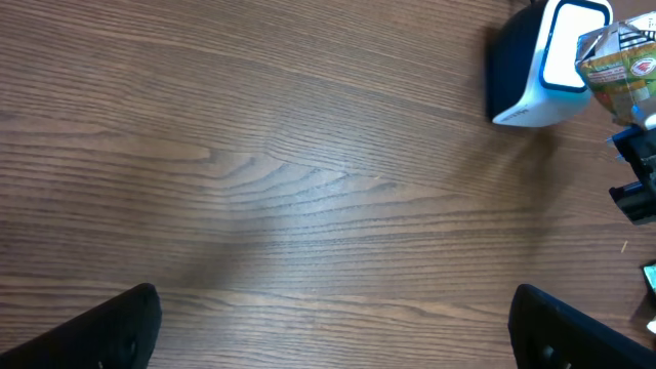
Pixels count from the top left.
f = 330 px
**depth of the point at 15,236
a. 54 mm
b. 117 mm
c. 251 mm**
c.

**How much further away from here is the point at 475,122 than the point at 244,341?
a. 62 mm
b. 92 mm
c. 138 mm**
b.

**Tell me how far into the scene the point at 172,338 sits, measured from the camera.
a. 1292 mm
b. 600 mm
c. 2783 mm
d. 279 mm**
d.

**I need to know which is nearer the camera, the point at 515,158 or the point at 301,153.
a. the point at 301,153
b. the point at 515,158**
a.

